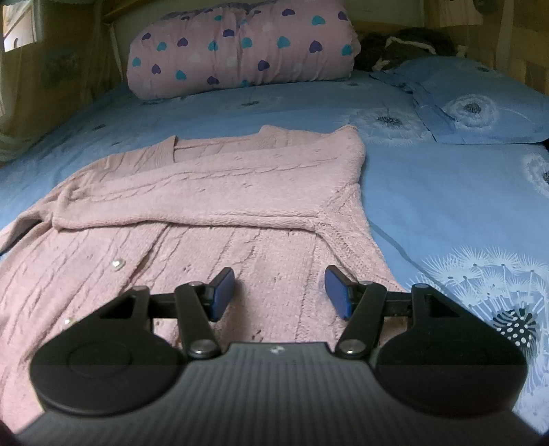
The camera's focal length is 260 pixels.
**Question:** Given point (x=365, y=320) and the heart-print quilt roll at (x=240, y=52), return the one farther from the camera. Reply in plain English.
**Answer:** Depth comparison of point (x=365, y=320) and the heart-print quilt roll at (x=240, y=52): the farther is the heart-print quilt roll at (x=240, y=52).

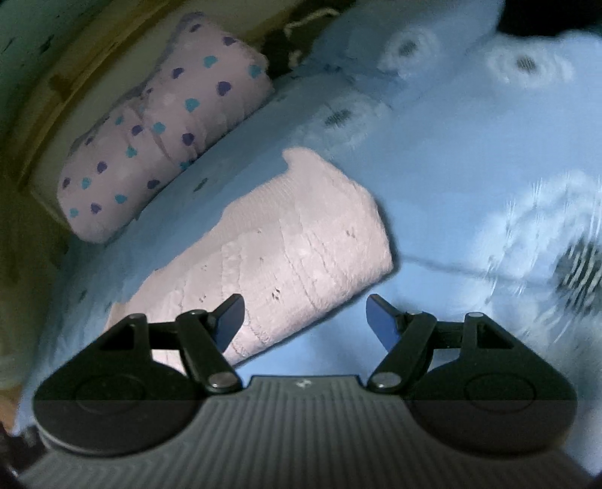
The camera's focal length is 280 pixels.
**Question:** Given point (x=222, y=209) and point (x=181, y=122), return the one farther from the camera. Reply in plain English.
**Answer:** Depth comparison of point (x=222, y=209) and point (x=181, y=122): the farther is point (x=181, y=122).

